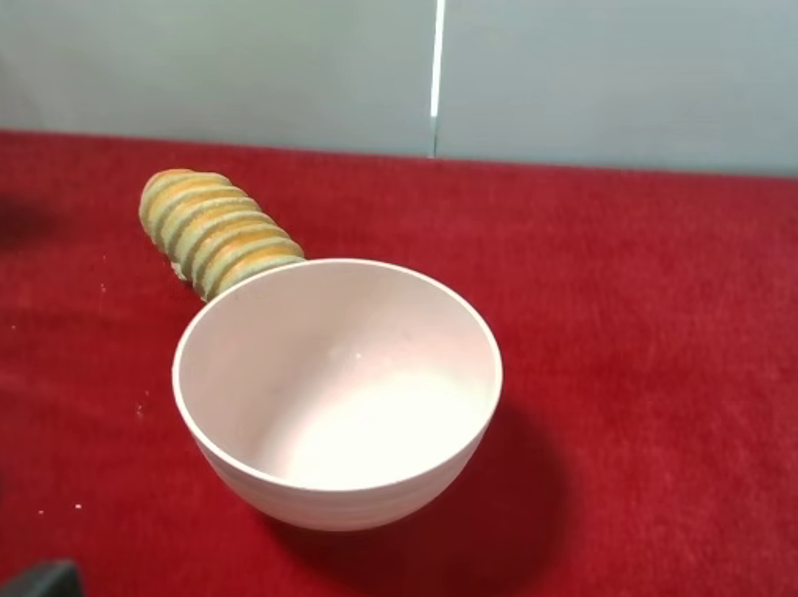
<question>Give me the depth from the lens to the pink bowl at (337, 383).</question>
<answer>19.6 in</answer>
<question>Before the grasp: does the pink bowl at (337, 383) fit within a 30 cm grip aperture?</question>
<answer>yes</answer>
